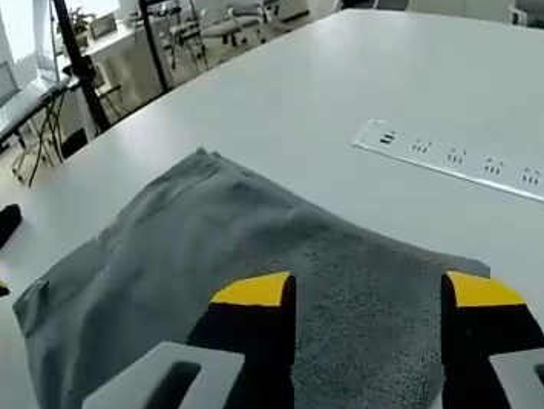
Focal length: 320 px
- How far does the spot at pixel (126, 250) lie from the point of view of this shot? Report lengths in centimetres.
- In camera coordinates, the spot at pixel (126, 250) has a depth of 32 cm.
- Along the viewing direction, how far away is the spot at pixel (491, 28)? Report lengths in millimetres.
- In this image, the depth of the spot at pixel (491, 28) is roughly 539 mm.
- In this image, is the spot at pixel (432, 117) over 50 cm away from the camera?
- No.
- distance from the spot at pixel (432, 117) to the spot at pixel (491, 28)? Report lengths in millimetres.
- Straight-line distance, the spot at pixel (432, 117) to the spot at pixel (491, 28): 456 mm.
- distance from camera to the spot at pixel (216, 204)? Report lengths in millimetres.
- The spot at pixel (216, 204) lies at roughly 332 mm from the camera.
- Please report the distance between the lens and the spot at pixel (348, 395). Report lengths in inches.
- The spot at pixel (348, 395) lies at roughly 7 in from the camera.
